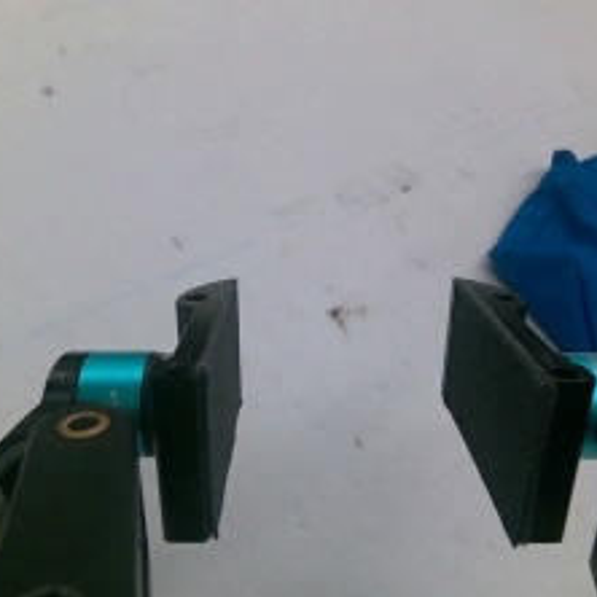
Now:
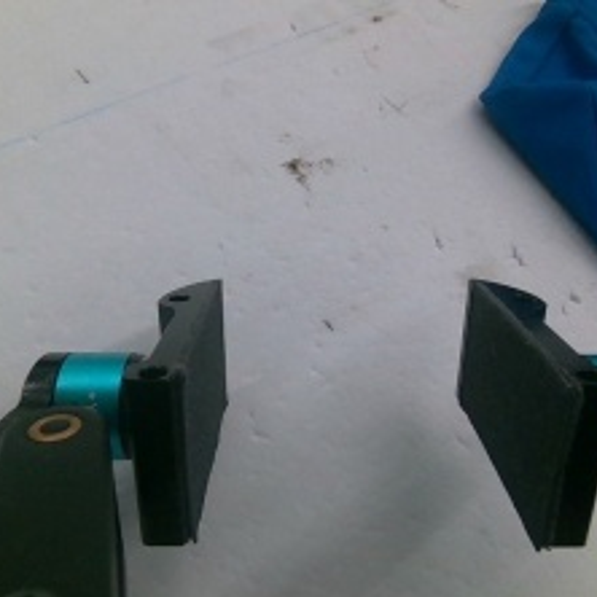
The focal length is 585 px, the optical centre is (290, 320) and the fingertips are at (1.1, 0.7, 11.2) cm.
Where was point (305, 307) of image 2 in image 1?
[340, 428]
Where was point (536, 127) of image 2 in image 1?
[531, 282]
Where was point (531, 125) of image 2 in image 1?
[527, 280]
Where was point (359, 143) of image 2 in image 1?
[388, 294]
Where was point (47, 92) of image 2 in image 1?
[151, 256]
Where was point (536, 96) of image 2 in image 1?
[530, 259]
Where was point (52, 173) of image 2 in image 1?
[153, 320]
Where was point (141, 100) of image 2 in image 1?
[219, 261]
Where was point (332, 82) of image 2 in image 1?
[367, 243]
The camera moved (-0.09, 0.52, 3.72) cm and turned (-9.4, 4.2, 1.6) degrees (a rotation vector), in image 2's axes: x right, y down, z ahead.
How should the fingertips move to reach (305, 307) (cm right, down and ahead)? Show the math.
Same point in image 1: (340, 428)
Lens distortion: small
With the camera's turn undone = (340, 428) rotated by (9.4, -4.2, -1.6) degrees = (298, 330)
Disparity in y = 330 - 307 = 23 px
Pixels from centre = 330 - 320 = 10 px
Depth = (focal length * move down - pixels from centre * move ahead) / disparity = (585 * 0.52 - 10 * 3.72) / 23 = (304.2 - 37.2) / 23 = 267 / 23 = 11.6 cm
Right of the camera = (x - centre x) * depth / focal length = (305 - 290) * 11.6 / 585 = 0.3 cm
Down from the camera = (y - centre y) * depth / focal length = (307 - 320) * 11.6 / 585 = -0.3 cm
Offset = (right, down, depth) - fingertips = (0.3, -0.3, 11.6) - (1.1, 0.7, 11.2) = (-0.8, -1.0, 0.4) cm
Between the fingers? maybe
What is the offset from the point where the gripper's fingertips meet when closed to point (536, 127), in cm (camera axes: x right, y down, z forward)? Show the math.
Same point in image 1: (531, 282)
Lens distortion: small
With the camera's turn undone = (531, 282) rotated by (9.4, -4.2, -1.6) degrees = (485, 180)
Disparity in y = 180 - 127 = 53 px
Pixels from centre = 180 - 320 = -140 px
Depth = (focal length * move down - pixels from centre * move ahead) / disparity = (585 * 0.52 - (-140) * 3.72) / 53 = (304.2 - (-520.8)) / 53 = 825 / 53 = 15.6 cm
Right of the camera = (x - centre x) * depth / focal length = (536 - 290) * 15.6 / 585 = 6.6 cm
Down from the camera = (y - centre y) * depth / focal length = (127 - 320) * 15.6 / 585 = -5.1 cm
Offset = (right, down, depth) - fingertips = (6.6, -5.1, 15.6) - (1.1, 0.7, 11.2) = (5.5, -5.8, 4.4) cm
Between the fingers? no
